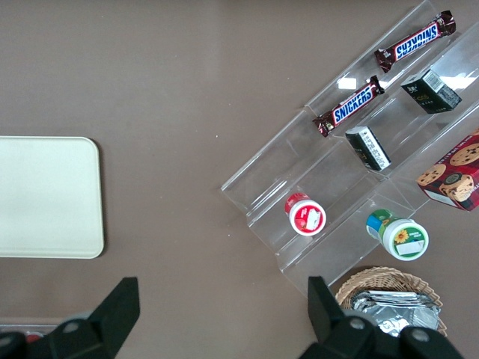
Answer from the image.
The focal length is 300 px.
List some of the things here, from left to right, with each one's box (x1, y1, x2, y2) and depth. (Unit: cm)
white red jar: [284, 193, 326, 236], 40.5 cm
chocolate candy bar: [313, 76, 385, 137], 50.5 cm
wicker basket: [336, 267, 447, 337], 60.7 cm
small black box: [345, 126, 391, 171], 43.4 cm
white green jar: [366, 209, 429, 261], 37.1 cm

